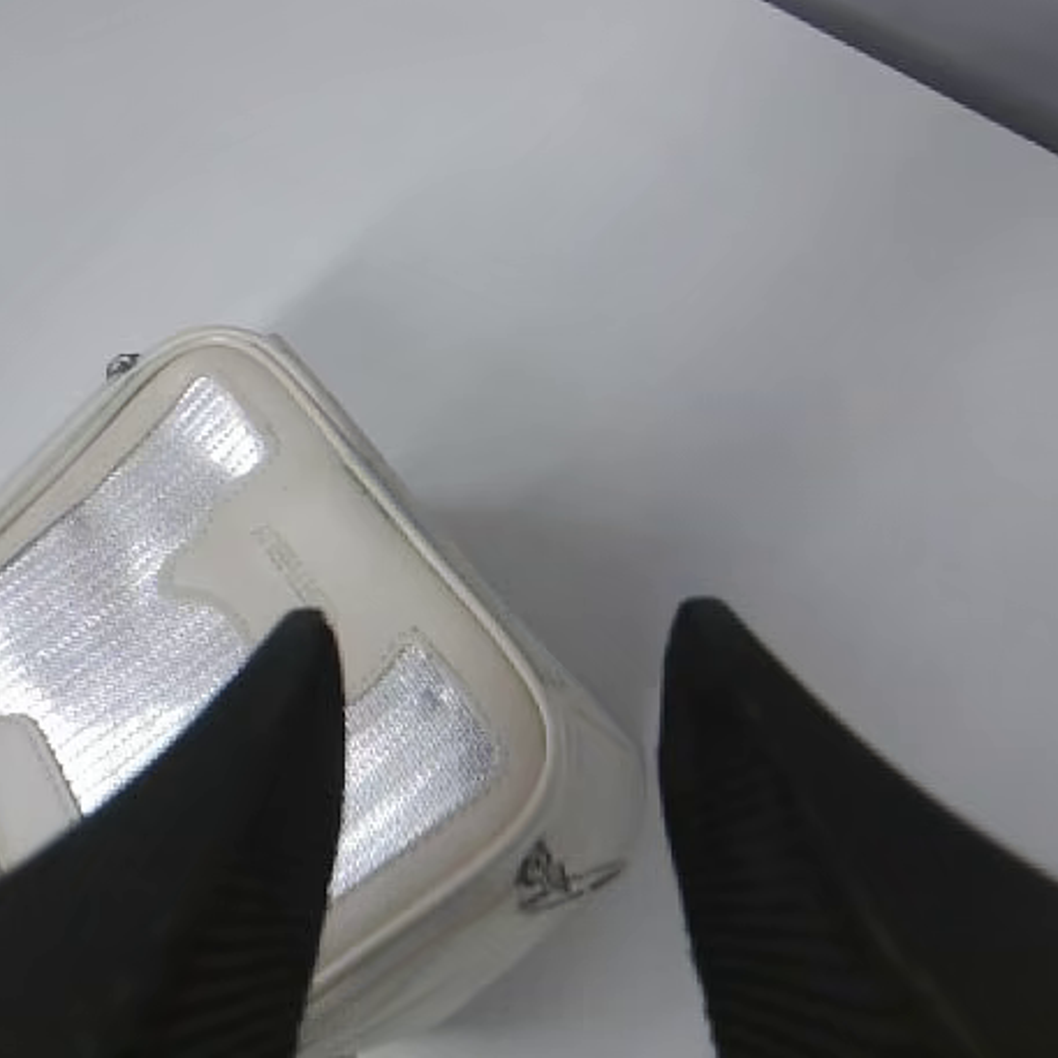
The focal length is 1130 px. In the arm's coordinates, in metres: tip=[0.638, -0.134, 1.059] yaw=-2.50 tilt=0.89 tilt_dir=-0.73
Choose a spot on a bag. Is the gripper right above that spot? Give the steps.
Bag: pixel (72, 529)
Spot straight below the gripper: (688, 881)
Offset right in the picture ≈ -0.155 m
Offset up in the picture ≈ 0.091 m
Picture right, in the arm's axes = (cos(yaw), sin(yaw)) = (cos(-2.50), sin(-2.50)) = (-0.801, -0.598)
Picture up, in the arm's axes = (-sin(yaw), cos(yaw)) = (0.598, -0.801)
Move = offset right × picture right + offset up × picture up = -0.155 × (-0.801, -0.598) + 0.091 × (0.598, -0.801) = (0.179, 0.020) m
New position = tip + move = (0.638, -0.134) + (0.179, 0.020) = (0.817, -0.114) m
Distance to move = √(0.179² + 0.020²) = 0.180 m
Lined up (within 0.02 m)? 0.180 ≥ 0.02, so no
